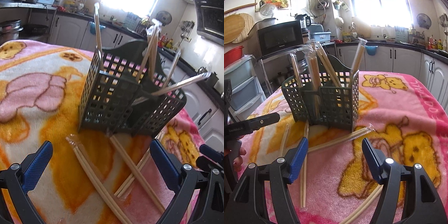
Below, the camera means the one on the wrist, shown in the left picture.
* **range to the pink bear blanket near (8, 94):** 16.7cm.
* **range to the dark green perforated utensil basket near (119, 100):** 16.8cm.
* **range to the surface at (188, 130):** 36.8cm.
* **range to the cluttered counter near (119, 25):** 141.7cm.
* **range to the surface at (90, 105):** 16.3cm.
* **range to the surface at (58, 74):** 28.1cm.
